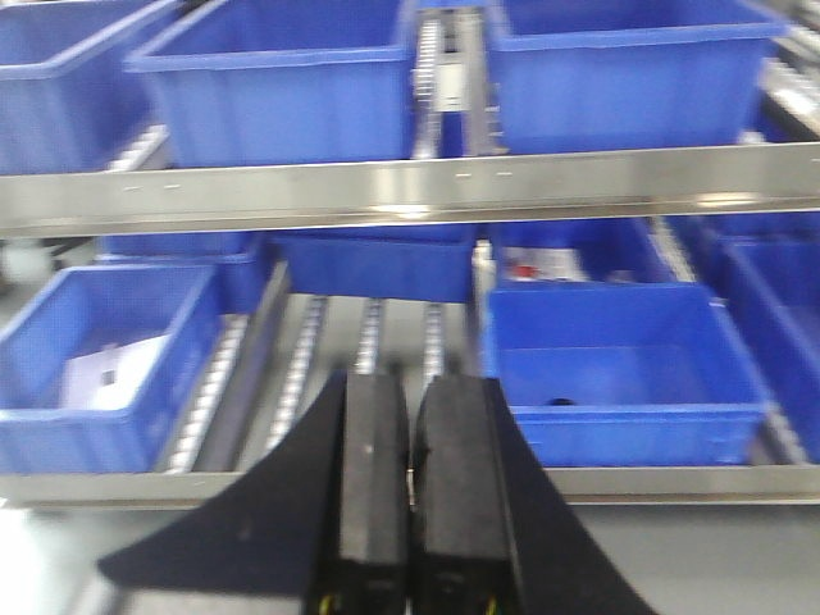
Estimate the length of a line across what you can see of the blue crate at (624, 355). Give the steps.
Real size ≈ 36.0 cm
Edges: (623, 285), (626, 465)
Size in pixels = √((626 − 623)² + (465 − 285)²) = 180 px
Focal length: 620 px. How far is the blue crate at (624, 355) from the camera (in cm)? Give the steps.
Depth = focal length × real size ÷ size in pixels = 620 × 36.0 ÷ 180 = 124.0 cm
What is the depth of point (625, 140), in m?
0.834
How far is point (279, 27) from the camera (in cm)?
119.2
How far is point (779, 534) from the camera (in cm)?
125.0
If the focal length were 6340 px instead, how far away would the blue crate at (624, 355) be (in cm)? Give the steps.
Depth = focal length × real size ÷ size in pixels = 6340 × 36.0 ÷ 180 = 1268.0 cm
